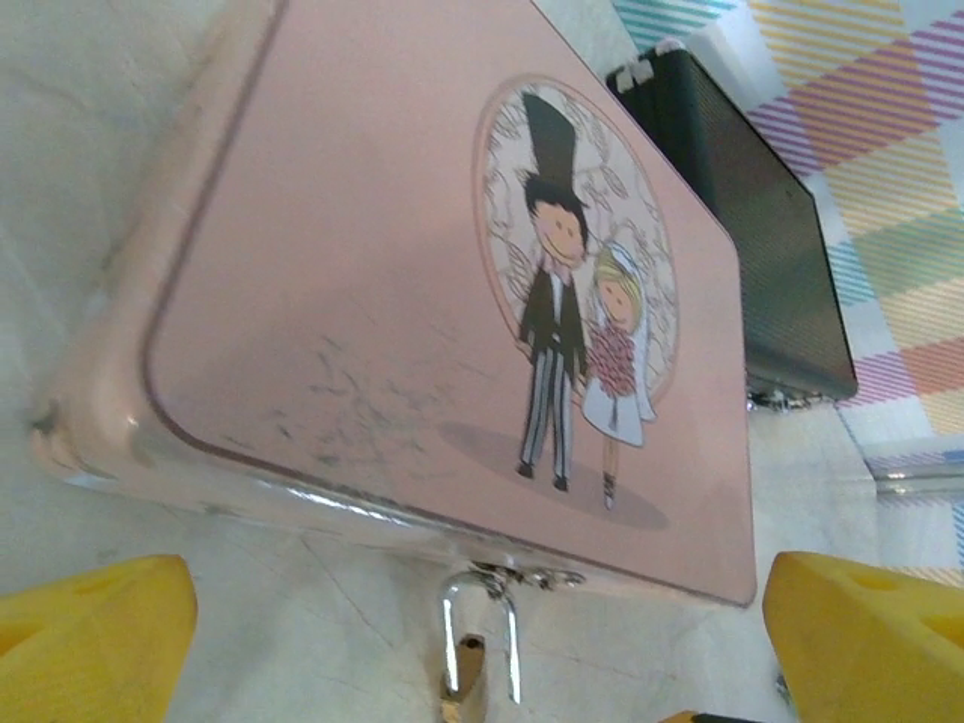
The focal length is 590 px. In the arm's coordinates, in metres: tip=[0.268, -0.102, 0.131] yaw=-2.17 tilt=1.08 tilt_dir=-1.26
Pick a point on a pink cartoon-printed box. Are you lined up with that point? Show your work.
Pink cartoon-printed box: pixel (419, 312)
Where the gripper would land if it went straight down: (365, 583)
Error right in the image: about 0.009 m
Error up in the image: about 0.057 m
Image right, in the arm's axes = (cos(yaw), sin(yaw)) = (cos(-2.17), sin(-2.17)) = (-0.564, -0.826)
Image up, in the arm's axes = (-sin(yaw), cos(yaw)) = (0.826, -0.564)
Move = error right * image right + error up * image up = 0.009 * (-0.564, -0.826) + 0.057 * (0.826, -0.564) = (0.042, -0.040) m
New position = tip + move = (0.268, -0.102) + (0.042, -0.040) = (0.310, -0.142) m
Distance to move = sqrt(0.042^2 + (-0.040)^2) = 0.058 m
Lined up (within 0.02 m)? 0.058 >= 0.02, so no
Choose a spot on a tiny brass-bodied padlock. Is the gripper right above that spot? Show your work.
Tiny brass-bodied padlock: pixel (467, 699)
Where the gripper would land if it went straight down: (365, 583)
Error right in the image: about 0.102 m
Error up in the image: about -0.044 m
Image right, in the arm's axes = (cos(yaw), sin(yaw)) = (cos(-2.17), sin(-2.17)) = (-0.564, -0.826)
Image up, in the arm's axes = (-sin(yaw), cos(yaw)) = (0.826, -0.564)
Move = error right * image right + error up * image up = 0.102 * (-0.564, -0.826) + (-0.044) * (0.826, -0.564) = (-0.094, -0.059) m
New position = tip + move = (0.268, -0.102) + (-0.094, -0.059) = (0.174, -0.161) m
Distance to move = sqrt((-0.094)^2 + (-0.059)^2) = 0.111 m
Lined up (within 0.02 m)? 0.111 >= 0.02, so no
